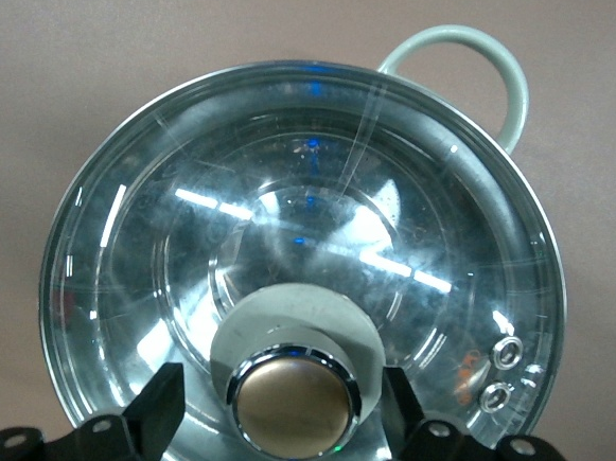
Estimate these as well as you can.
Give me the direct distance from pixel 482,99 to the lid knob at 293,401. Roughly is fine. Reply in plain English. I get 257mm.
Please compute the straight-line distance between pixel 243,218 and pixel 315,333. Roughly is fine. Reply in plain English. It's about 120mm.
the depth at the lid knob at 293,401? Roughly is fine. Reply in plain English. The depth is 131mm.
